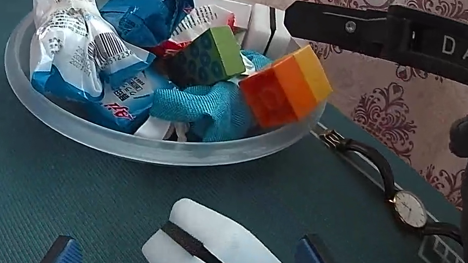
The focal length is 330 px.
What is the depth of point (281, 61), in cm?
16.4
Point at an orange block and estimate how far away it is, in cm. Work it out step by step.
Position in the image: (282, 93)
Opposite edges: (272, 63), (303, 117)
Apparent size = sqrt((303 - 272)^2 + (117 - 63)^2) = 62 px
Actual size ≈ 3.2 cm
Distance = focal length * actual size / apparent size = 330 * 3.2 / 62 = 17.0 cm
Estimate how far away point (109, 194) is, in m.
0.168
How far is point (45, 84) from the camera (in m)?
0.141
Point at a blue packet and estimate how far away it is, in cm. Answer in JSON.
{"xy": [144, 12], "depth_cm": 16.3}
